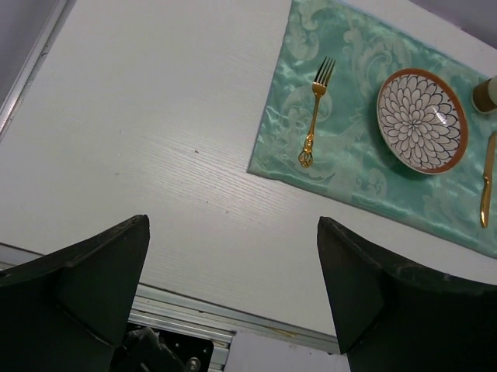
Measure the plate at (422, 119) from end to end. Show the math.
Physical size ≈ 20.5 cm
Endpoints: (391, 75), (452, 166)
Size in the image = √((452 - 391)² + (166 - 75)²) = 110 px
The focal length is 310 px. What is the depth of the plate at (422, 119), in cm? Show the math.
Distance from the camera = focal length · physical size / size in the image = 310 · 20.5 / 110 = 57.8 cm
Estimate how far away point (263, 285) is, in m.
0.466
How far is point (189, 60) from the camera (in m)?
0.496
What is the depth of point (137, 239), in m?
0.134
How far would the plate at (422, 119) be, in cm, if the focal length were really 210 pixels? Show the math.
Distance from the camera = focal length · physical size / size in the image = 210 · 20.5 / 110 = 39.1 cm
